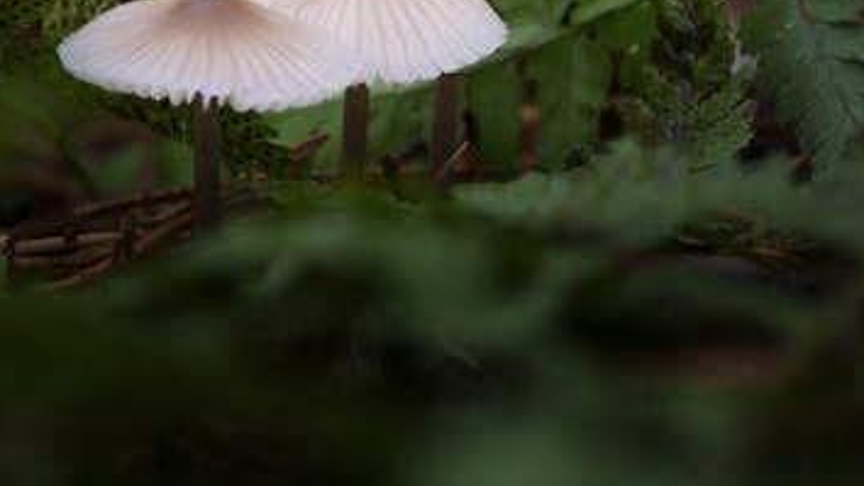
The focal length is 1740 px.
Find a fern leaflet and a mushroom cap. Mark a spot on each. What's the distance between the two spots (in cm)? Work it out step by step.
Fern leaflet: at (823, 50), depth ~ 19.5 cm
Mushroom cap: at (208, 52), depth ~ 17.8 cm
Difference in the image plane ~ 6.8 cm
Depth difference = 19.5 - 17.8 = 1.7 cm
Total distance = sqrt(difference in the image plane**2 + depth difference**2) = sqrt(6.8**2 + 1.7**2) = 7.0 cm
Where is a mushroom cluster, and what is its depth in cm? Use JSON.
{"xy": [342, 6], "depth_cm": 18.8}
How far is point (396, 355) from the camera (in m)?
0.165
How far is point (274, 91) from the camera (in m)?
0.176
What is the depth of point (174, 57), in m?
0.177
